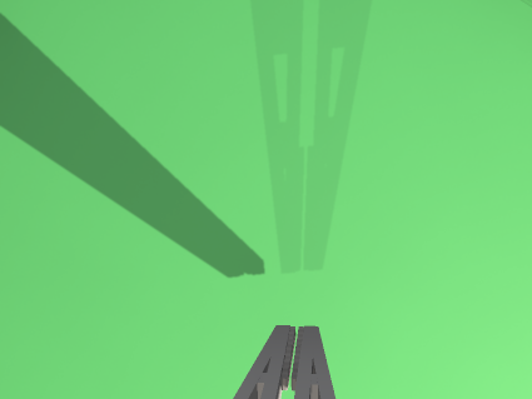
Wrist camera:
**What vertical offset, in the gripper frame, lies between the tray seen at (314,179) and the gripper's approach axis?**
up: 42 mm

**Does the hand's line of travel pass the spot at (412,387) at a distance of 30 mm or less?**
no

**Q: how far are the fingertips from the spot at (222,328)?**
27 mm

**If we only count the gripper's forward direction, how far is the tray seen at (314,179) from the fingertips?**
13 mm

